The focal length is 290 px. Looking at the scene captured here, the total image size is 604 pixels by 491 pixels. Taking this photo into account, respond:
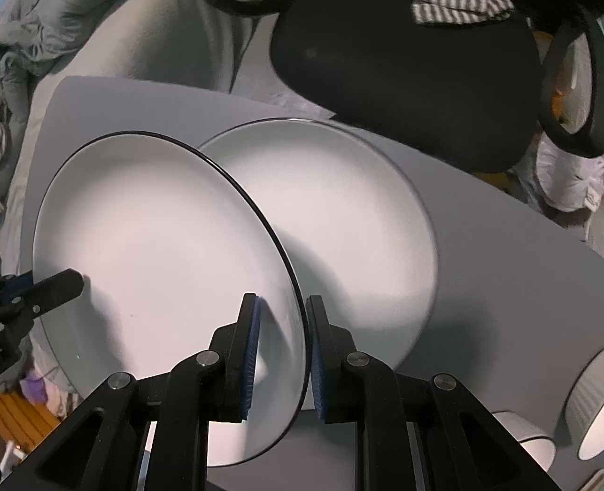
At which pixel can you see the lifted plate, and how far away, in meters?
(160, 247), 0.128 meters

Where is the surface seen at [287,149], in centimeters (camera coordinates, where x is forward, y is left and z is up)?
(15.1, 0.8, 5.2)

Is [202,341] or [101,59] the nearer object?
[202,341]

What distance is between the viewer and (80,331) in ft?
0.453

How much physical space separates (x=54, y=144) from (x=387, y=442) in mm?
393

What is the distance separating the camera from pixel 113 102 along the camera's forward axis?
0.696 ft

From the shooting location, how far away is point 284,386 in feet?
0.359

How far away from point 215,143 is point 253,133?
23mm

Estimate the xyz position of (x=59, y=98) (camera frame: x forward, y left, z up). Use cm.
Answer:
(22.8, 29.7, 18.1)

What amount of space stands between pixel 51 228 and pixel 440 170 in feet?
0.781

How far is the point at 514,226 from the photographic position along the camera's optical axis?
159mm

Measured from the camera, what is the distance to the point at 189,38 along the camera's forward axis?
2.043 feet

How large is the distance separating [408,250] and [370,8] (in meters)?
0.452

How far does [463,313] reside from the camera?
0.565ft

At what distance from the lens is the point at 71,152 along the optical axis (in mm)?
228

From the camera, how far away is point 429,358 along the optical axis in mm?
180

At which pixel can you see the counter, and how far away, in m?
[527,266], 0.159 m

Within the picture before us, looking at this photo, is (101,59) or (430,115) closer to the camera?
(430,115)

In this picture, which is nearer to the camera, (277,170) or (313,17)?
(277,170)
